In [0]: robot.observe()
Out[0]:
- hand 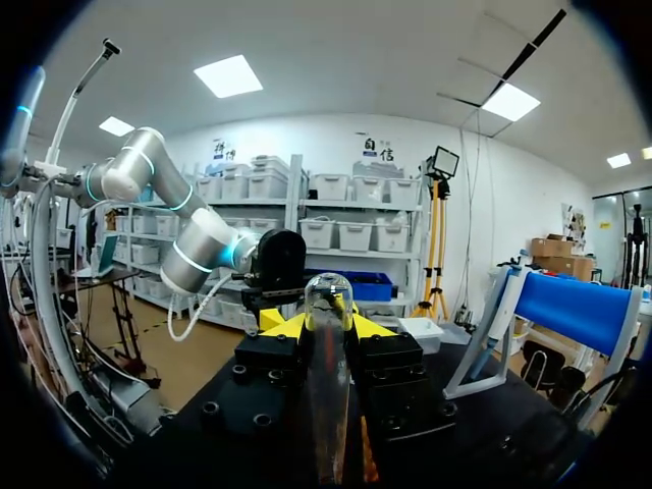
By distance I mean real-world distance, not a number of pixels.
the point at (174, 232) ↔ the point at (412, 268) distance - 2.7 m.
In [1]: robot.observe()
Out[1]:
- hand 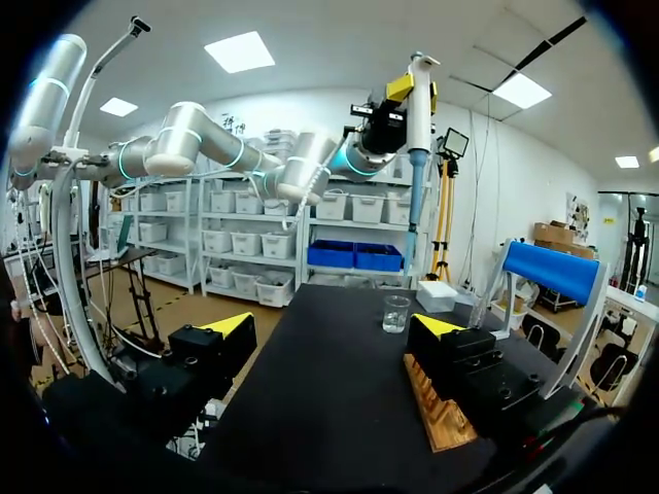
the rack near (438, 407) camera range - 0.2 m.
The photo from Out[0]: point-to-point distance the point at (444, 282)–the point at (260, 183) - 2.3 m.
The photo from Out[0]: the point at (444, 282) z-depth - 2.3 m.
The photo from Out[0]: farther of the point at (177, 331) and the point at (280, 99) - The point at (280, 99).
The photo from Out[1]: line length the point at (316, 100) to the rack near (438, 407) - 2.9 m.
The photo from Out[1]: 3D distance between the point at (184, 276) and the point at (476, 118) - 4.4 m.
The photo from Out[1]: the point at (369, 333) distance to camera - 0.5 m.
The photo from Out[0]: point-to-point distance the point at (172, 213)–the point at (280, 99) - 2.1 m.
